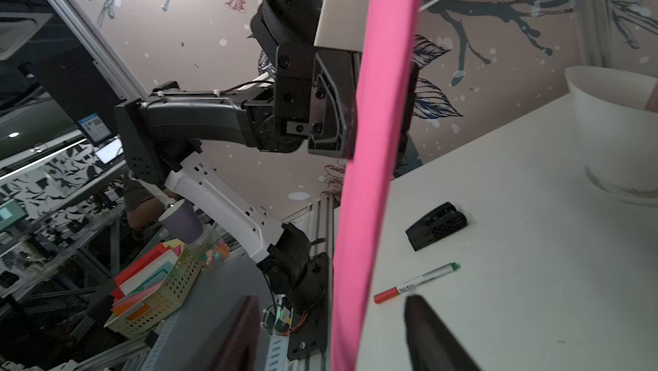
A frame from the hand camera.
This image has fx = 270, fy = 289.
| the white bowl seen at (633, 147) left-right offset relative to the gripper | right by 0.364 m |
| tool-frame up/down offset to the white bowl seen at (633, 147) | down by 0.055 m |
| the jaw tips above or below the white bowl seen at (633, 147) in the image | below |
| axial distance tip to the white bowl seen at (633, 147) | 0.236 m |
